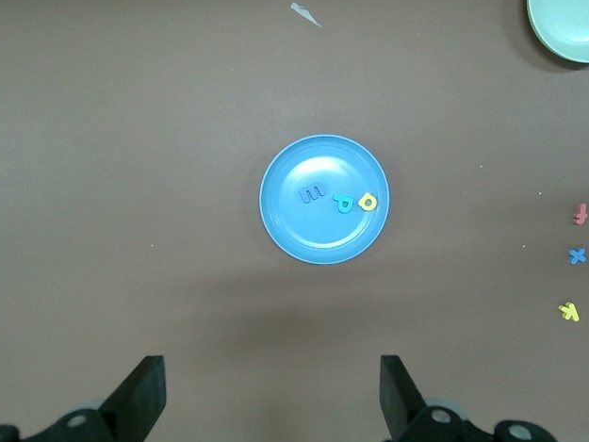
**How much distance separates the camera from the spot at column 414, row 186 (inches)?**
22.8

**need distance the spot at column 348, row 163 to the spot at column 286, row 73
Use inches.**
6.6

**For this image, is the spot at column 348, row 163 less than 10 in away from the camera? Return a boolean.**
false

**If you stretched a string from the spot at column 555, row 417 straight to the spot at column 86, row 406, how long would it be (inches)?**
31.8

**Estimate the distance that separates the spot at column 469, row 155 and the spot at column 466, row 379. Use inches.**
14.9

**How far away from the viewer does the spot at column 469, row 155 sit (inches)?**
22.6

